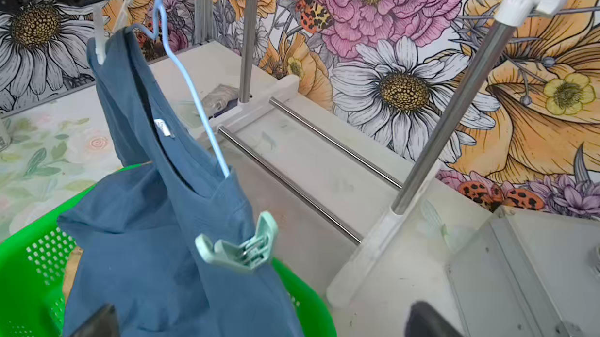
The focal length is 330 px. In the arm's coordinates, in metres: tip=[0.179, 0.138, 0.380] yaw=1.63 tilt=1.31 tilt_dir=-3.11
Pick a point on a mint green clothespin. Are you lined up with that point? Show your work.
Mint green clothespin: pixel (247, 256)
Going straight down, the gripper lands: below the picture
Offset right in the picture ~ -0.003 m
Offset up in the picture ~ 0.056 m
Picture right, in the arm's axes = (cos(yaw), sin(yaw)) = (cos(1.63), sin(1.63)) = (-0.059, 0.998)
Picture up, in the arm's axes = (-sin(yaw), cos(yaw)) = (-0.998, -0.059)
Move = offset right * picture right + offset up * picture up = -0.003 * (-0.059, 0.998) + 0.056 * (-0.998, -0.059) = (-0.056, -0.006) m
New position = tip + move = (0.179, 0.138) + (-0.056, -0.006) = (0.123, 0.132) m
Distance to move = sqrt((-0.056)**2 + (-0.006)**2) = 0.056 m
Lined up (within 0.02 m)? 0.056 >= 0.02, so no
